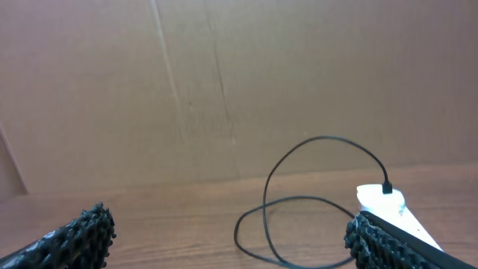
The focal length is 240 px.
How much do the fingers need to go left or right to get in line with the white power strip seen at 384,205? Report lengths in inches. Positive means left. -9.5
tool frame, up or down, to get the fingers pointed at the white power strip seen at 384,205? down
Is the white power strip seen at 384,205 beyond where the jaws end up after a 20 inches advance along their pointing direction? no
